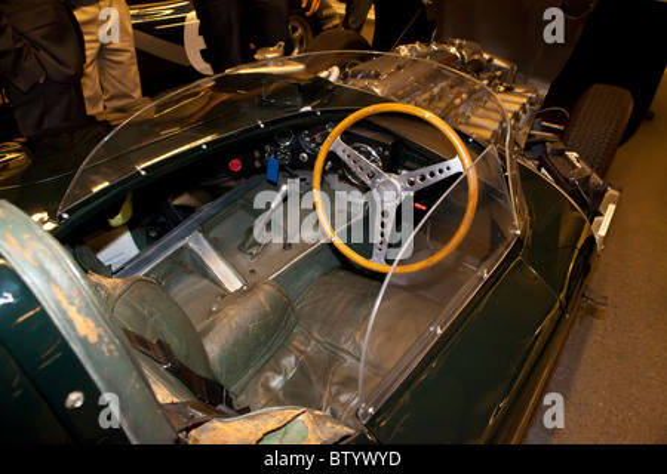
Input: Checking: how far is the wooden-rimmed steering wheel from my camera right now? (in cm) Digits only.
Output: 113.9
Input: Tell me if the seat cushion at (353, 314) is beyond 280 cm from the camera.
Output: nope
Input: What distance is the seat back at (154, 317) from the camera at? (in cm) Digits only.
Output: 88.1
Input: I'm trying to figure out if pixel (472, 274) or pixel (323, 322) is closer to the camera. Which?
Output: pixel (472, 274)
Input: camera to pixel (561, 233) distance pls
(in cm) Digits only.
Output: 113.7
